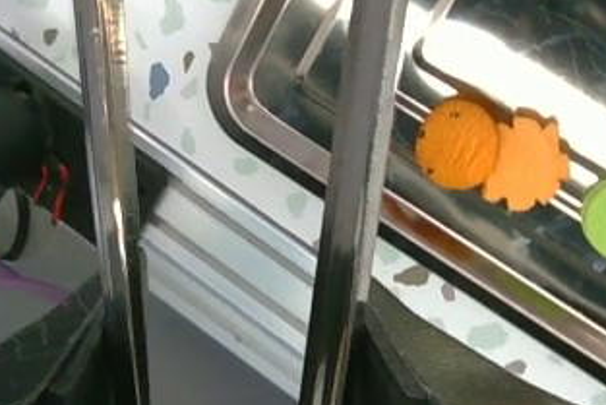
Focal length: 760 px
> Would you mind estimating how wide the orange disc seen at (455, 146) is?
3.9 centimetres
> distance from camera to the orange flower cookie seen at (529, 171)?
34.9 centimetres
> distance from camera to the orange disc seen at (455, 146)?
35.7 centimetres
